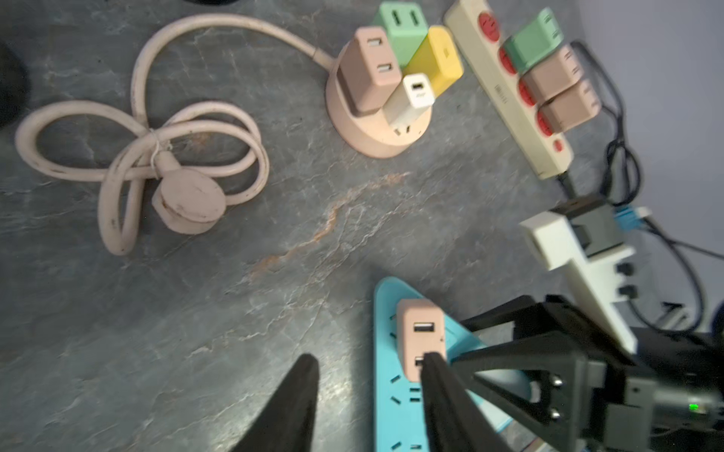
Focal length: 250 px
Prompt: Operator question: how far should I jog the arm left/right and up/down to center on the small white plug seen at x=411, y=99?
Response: 0.036 m right, 0.079 m up

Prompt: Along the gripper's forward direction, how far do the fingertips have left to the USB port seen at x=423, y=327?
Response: 0.043 m

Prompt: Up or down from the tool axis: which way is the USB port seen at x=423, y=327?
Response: down

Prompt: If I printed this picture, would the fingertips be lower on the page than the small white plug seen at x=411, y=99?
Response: yes

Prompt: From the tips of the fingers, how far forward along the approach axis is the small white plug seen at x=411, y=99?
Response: 0.153 m

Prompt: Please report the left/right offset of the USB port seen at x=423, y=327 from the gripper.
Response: 0.034 m right

